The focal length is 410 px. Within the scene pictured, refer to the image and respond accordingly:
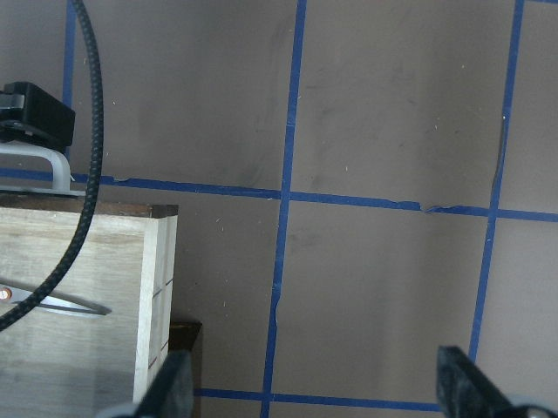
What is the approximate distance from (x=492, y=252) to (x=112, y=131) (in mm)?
448

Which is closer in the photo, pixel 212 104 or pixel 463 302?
pixel 212 104

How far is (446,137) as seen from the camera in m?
0.449

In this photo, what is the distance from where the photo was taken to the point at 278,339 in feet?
1.540

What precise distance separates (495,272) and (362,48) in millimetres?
296

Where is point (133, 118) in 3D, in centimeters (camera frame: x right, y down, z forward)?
(-15.9, -10.0, 43.8)

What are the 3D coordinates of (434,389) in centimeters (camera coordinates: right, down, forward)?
(18.7, 21.7, 48.9)

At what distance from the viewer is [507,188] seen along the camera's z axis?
45.7 cm

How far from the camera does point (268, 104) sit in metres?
0.440

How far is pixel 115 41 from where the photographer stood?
42.9cm

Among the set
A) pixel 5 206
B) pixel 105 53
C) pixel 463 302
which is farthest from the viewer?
pixel 463 302

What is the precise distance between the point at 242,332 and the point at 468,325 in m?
0.264

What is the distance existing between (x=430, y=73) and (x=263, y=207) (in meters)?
0.234

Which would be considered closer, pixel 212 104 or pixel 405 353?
pixel 212 104

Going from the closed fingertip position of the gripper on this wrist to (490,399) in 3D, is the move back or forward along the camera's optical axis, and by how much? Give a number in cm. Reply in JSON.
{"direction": "back", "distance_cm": 5.0}

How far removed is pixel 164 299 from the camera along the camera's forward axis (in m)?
0.315

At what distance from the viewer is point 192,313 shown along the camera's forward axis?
46.3 centimetres

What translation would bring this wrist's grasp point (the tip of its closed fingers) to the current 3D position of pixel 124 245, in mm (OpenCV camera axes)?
(-142, -29, 176)

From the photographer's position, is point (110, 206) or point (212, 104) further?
point (212, 104)

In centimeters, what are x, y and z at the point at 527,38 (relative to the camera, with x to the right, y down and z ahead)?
(27.0, -18.8, 43.9)

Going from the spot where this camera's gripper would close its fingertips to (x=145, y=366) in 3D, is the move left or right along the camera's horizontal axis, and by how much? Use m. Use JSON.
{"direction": "left", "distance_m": 0.109}

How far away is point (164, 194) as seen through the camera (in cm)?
44.8

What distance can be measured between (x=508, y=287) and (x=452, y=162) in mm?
162

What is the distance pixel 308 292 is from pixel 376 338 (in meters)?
0.098

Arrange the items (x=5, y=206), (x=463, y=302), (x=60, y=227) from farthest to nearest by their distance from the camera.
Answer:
(x=463, y=302)
(x=60, y=227)
(x=5, y=206)

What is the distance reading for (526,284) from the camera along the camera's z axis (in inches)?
18.48

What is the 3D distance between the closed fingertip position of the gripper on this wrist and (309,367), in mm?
338
